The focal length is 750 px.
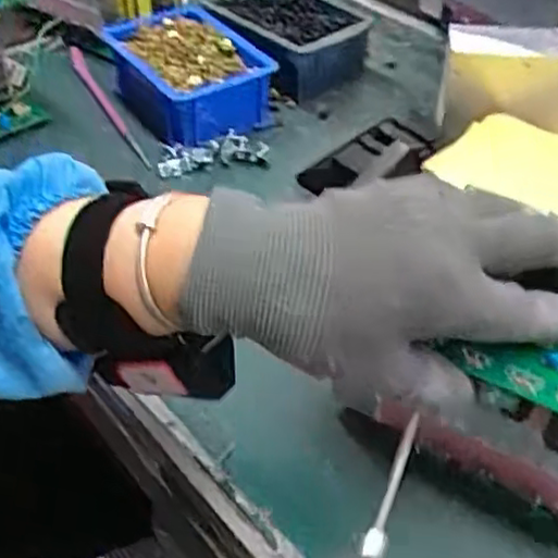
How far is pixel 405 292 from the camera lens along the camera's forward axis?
29.3 centimetres

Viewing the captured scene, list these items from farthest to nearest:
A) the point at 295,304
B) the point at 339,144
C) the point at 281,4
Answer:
the point at 281,4, the point at 339,144, the point at 295,304

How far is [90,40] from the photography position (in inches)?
27.53

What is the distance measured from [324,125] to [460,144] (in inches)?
4.90

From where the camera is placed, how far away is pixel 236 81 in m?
0.609

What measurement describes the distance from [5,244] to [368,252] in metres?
0.155

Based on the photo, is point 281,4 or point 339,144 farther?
point 281,4

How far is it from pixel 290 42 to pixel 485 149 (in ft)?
0.639

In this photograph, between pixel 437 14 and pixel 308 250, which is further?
pixel 437 14

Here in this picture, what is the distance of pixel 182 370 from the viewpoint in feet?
1.176

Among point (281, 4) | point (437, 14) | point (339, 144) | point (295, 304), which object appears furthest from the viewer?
point (437, 14)

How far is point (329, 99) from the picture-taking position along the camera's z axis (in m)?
0.660

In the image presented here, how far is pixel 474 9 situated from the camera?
0.726m

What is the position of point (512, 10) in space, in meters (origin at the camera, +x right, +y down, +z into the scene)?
(0.212, -0.243, 0.700)

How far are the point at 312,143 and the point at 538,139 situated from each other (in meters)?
0.176

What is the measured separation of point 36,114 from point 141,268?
1.205ft

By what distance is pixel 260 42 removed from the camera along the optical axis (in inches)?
24.60

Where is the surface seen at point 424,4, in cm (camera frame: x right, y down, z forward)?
(14.5, -27.2, 76.8)

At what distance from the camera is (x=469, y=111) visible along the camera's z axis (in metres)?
0.632

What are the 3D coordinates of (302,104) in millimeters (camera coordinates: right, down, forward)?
(21, -151, 663)

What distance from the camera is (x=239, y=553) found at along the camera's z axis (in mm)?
371

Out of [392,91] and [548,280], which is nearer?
[548,280]

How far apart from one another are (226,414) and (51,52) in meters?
0.442
